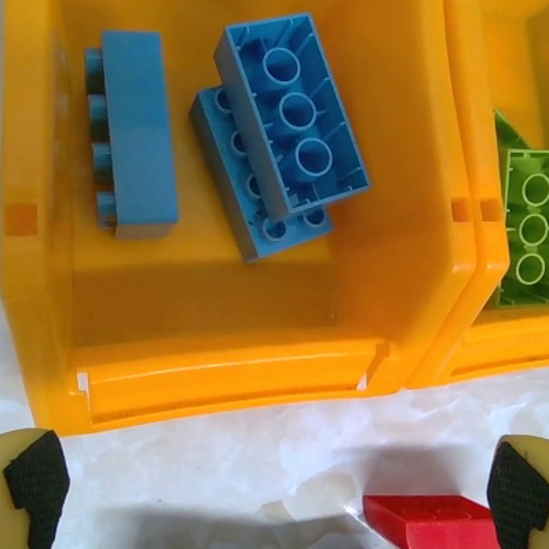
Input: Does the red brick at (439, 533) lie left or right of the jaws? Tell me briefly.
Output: Right!
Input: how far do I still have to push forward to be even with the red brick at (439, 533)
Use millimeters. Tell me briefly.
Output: The red brick at (439, 533): 60 mm.
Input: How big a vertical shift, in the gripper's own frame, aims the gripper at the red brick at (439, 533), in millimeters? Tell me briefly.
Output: 98 mm down.
